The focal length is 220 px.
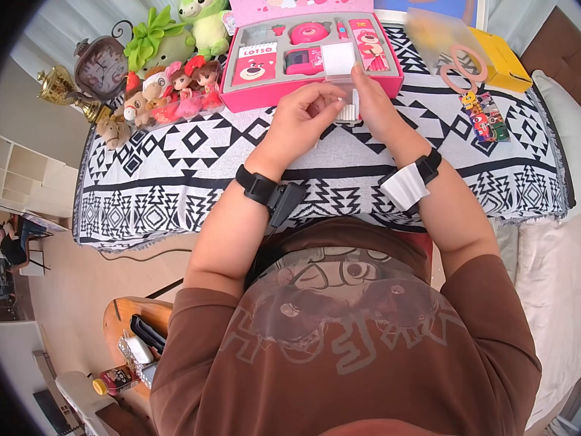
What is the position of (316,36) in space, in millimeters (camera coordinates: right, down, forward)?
(41, -358, 328)

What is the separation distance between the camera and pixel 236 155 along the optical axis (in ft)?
1.253

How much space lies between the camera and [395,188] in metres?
0.284

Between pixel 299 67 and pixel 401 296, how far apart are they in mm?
387

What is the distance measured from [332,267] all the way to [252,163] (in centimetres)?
18.8

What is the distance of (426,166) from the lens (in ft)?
0.827

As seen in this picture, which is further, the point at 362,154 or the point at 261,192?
the point at 362,154

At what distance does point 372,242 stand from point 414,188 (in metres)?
0.145

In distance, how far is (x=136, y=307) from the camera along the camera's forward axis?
41.0 centimetres

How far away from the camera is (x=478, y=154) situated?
29.9 cm

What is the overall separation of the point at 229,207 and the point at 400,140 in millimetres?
253

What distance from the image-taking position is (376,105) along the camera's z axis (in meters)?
0.250

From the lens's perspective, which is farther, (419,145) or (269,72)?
(269,72)

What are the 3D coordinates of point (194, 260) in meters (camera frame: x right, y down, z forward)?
(-0.151, 0.067, 0.323)

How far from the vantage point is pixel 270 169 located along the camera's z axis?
0.961ft

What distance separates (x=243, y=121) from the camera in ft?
1.280

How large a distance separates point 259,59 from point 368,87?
23.6cm

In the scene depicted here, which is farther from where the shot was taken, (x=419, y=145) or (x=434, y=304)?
(x=419, y=145)

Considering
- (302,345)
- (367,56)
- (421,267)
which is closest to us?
(302,345)

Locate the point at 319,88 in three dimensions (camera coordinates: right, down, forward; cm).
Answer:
(3.3, -16.0, 24.0)

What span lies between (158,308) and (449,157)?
661 millimetres

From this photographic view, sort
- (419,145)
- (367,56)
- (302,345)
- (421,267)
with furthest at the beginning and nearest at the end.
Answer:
(421,267) > (367,56) > (419,145) > (302,345)

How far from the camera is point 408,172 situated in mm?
270
